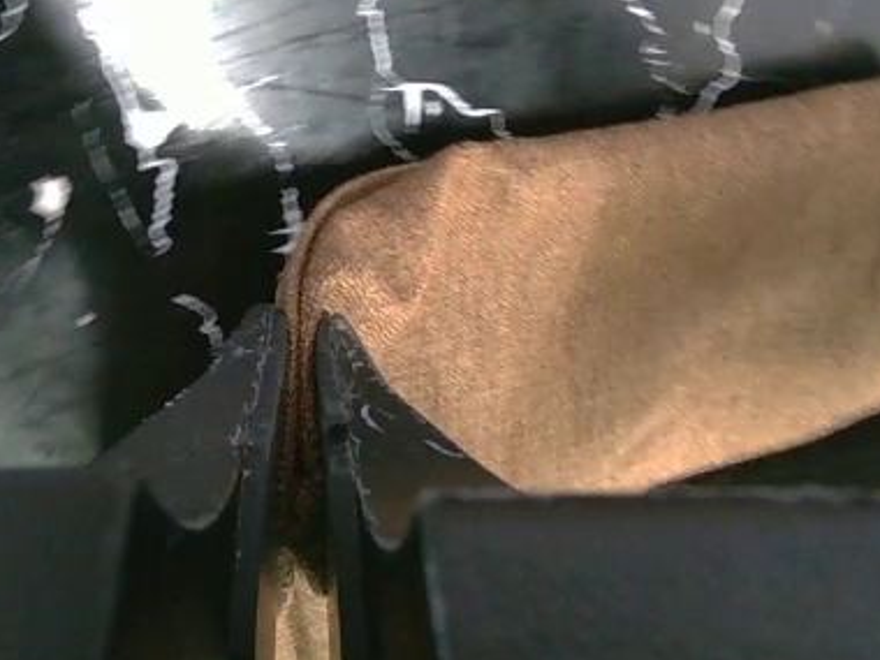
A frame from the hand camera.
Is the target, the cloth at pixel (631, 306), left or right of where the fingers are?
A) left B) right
B) right
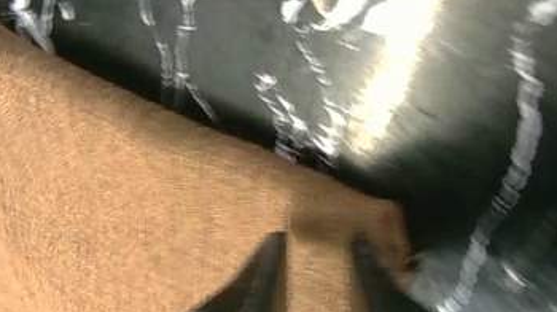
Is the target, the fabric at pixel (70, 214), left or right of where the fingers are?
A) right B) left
B) left
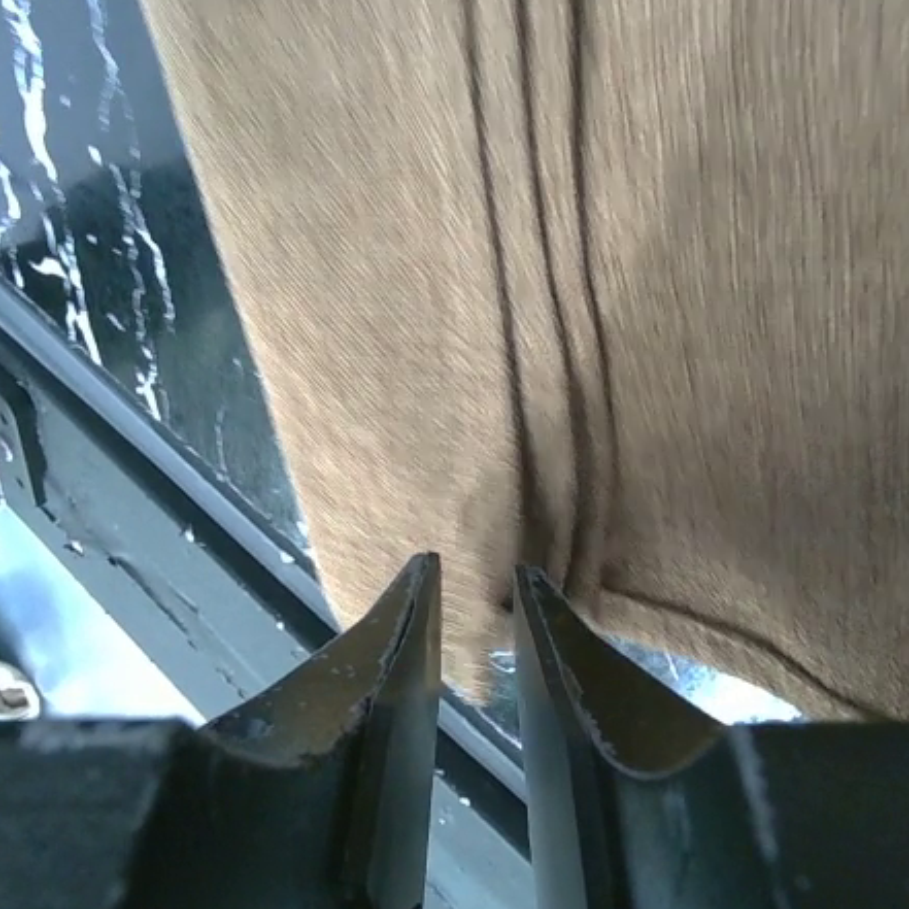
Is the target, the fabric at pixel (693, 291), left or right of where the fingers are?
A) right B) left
A) right
